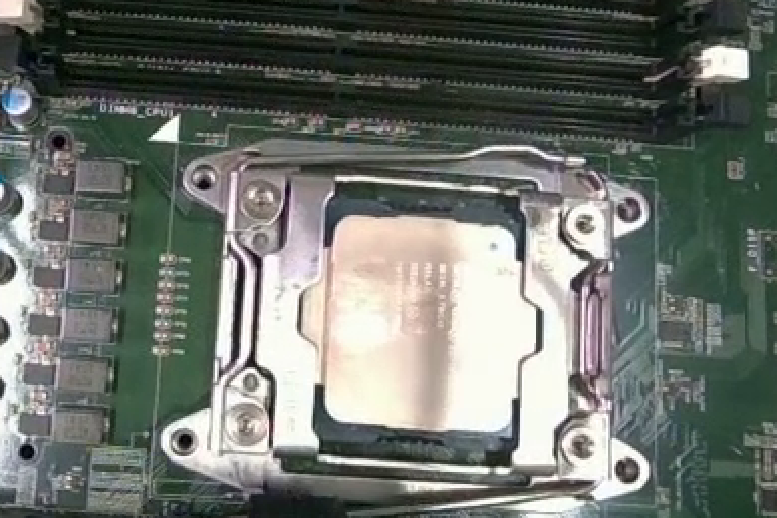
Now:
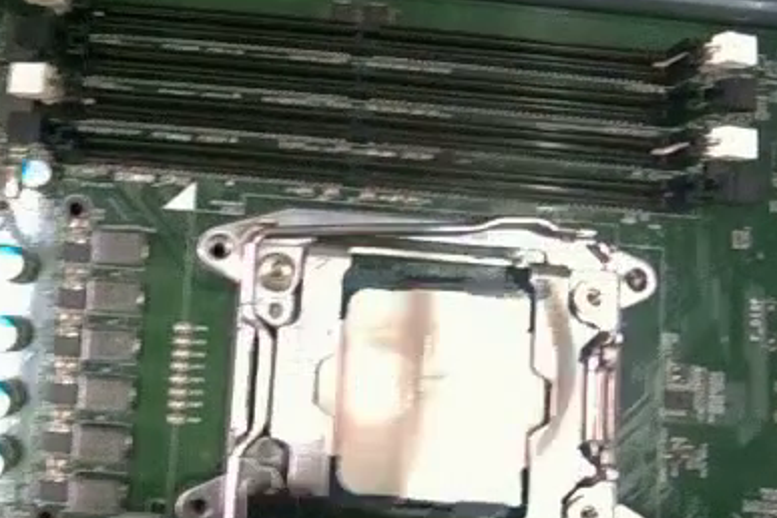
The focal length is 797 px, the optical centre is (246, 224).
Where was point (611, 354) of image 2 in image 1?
[603, 282]
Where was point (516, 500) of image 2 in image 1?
[508, 431]
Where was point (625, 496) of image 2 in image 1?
[621, 430]
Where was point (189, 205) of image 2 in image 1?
[173, 137]
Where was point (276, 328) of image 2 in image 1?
[260, 257]
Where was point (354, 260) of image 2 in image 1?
[339, 188]
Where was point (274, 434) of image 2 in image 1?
[259, 363]
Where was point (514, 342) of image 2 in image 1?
[505, 269]
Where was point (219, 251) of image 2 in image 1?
[204, 182]
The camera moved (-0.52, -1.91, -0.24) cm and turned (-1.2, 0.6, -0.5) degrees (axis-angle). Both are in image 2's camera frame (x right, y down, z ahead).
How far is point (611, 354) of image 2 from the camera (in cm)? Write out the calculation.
In image 1: (603, 282)
Lens distortion: small
Corrected for the turn = (603, 282) rotated by (1.2, -0.6, 0.5) degrees = (592, 268)
Shift in y = 268 − 354 = -86 px
Pixels from centre = 268 − 224 = 44 px
Depth = (focal length × move down − pixels from centre × move ahead) / shift = (797 × (-1.91) − 44 × (-0.24)) / (-86) = (-1522.27 − (-10.56)) / (-86) = -1511.71 / (-86) = 17.6 cm
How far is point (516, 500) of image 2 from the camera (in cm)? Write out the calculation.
In image 1: (508, 431)
Lens distortion: small
Corrected for the turn = (508, 431) rotated by (1.2, -0.6, 0.5) degrees = (496, 415)
Shift in y = 415 − 500 = -85 px
Pixels from centre = 415 − 224 = 191 px
Depth = (focal length × move down − pixels from centre × move ahead) / shift = (797 × (-1.91) − 191 × (-0.24)) / (-85) = (-1522.27 − (-45.84)) / (-85) = -1476.43 / (-85) = 17.4 cm
